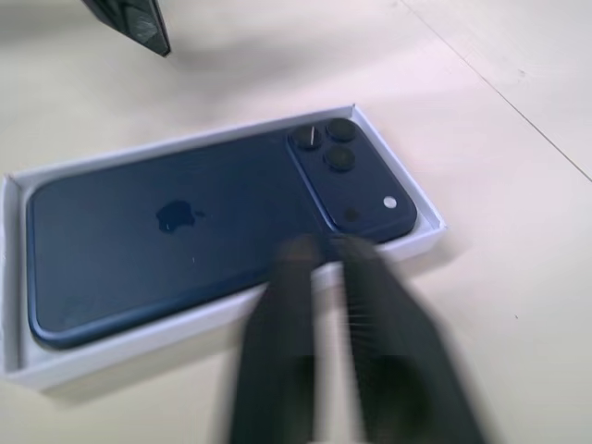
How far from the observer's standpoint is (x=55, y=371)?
0.382 ft

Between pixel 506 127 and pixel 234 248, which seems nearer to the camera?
pixel 234 248

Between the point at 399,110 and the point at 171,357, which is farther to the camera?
the point at 399,110

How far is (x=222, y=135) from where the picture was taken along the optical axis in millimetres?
175

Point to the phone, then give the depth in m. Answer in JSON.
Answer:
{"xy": [186, 231], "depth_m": 0.139}

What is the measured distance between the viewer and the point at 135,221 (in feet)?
0.460

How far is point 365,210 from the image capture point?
153 mm

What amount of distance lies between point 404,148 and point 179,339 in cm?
14.3

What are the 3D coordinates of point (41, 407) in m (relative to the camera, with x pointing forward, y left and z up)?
(0.117, 0.081, -0.060)

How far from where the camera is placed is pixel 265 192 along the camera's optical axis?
0.155 metres

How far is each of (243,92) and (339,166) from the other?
86mm

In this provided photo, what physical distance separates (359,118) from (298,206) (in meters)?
0.075

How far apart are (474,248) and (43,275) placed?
173 mm

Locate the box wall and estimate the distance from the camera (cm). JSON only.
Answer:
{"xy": [139, 346], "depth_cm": 12.4}

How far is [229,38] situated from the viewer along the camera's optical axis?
0.247 metres

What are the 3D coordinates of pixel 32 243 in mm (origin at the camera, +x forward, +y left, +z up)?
(136, 97, -8)

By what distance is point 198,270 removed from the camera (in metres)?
0.130

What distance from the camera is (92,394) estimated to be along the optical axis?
0.392ft
